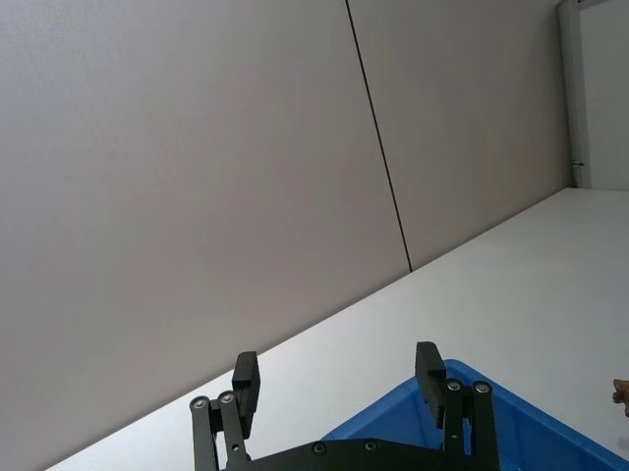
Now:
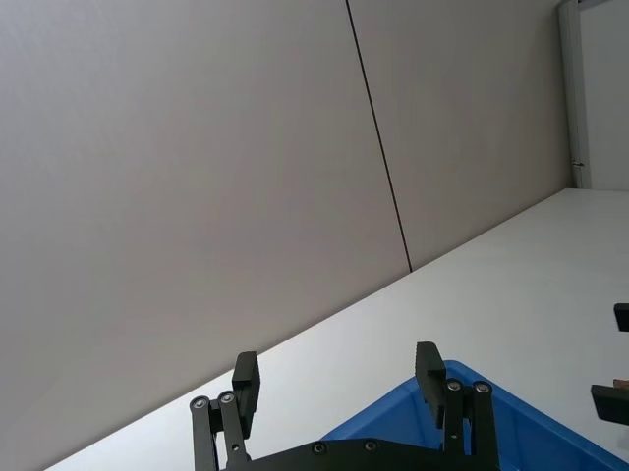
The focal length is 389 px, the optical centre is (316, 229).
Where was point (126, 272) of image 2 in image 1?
[126, 272]
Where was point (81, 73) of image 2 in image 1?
[81, 73]
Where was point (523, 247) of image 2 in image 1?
[523, 247]
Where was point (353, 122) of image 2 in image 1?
[353, 122]
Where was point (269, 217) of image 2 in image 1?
[269, 217]
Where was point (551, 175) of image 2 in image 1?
[552, 175]
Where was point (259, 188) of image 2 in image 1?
[260, 188]
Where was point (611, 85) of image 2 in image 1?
[611, 85]
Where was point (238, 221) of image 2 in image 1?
[238, 221]
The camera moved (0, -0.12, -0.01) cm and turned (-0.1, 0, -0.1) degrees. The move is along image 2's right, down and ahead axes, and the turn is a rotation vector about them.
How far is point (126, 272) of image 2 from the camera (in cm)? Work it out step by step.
Same point in image 1: (126, 272)
Lens distortion: small
With the camera's turn undone = (126, 272) rotated by (0.1, 0, 0.1) degrees = (126, 271)
Parallax in y = 271 - 272 = -1 px, too small to triangulate
Depth ≈ 44.2 cm
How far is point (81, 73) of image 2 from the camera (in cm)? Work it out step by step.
Same point in image 1: (81, 73)
Lens distortion: small
With the camera's turn undone = (81, 73) rotated by (0.1, 0, 0.1) degrees = (81, 72)
Parallax in y = 72 - 73 = -1 px, too small to triangulate
Depth ≈ 40.7 cm
